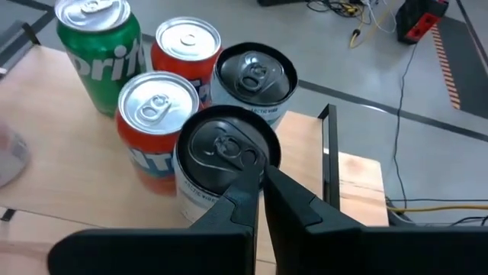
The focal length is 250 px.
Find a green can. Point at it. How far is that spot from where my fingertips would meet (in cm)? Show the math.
Where the fingertips would meet: at (266, 177), depth ≈ 10.9 cm
Green can: at (97, 41), depth ≈ 20.1 cm
Ahead = object depth - fingertip depth = 20.1 - 10.9 = 9.2 cm
Right of the fingertips ≈ -12.9 cm
Down from the fingertips ≈ -9.5 cm
Total distance = √(ahead² + right² + down²) = √(9.2² + (-12.9)² + (-9.5)²) = 18.5 cm
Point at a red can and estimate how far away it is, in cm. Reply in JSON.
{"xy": [187, 46], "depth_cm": 20.8}
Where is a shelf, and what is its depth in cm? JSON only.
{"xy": [347, 179], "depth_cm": 47.9}
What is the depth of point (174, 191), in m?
0.25
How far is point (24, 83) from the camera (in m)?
0.29
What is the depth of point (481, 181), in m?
1.64
